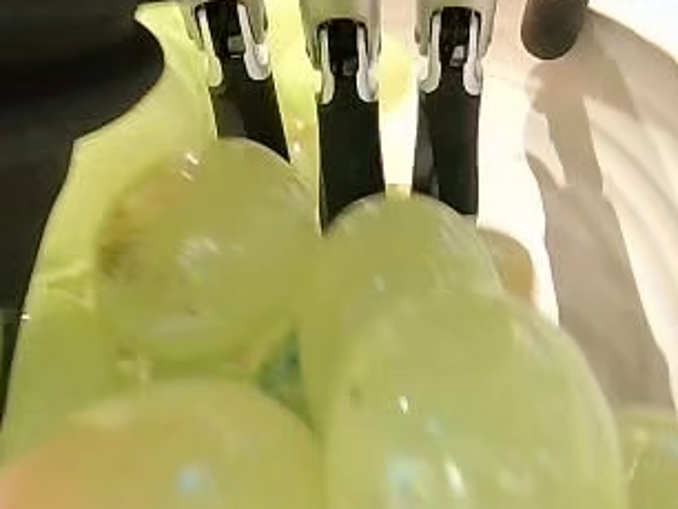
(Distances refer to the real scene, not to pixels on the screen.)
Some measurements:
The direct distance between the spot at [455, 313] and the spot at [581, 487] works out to 1.9 centimeters.
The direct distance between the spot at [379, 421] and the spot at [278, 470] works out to 1.3 centimeters.
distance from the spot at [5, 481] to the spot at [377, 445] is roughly 4.8 centimeters
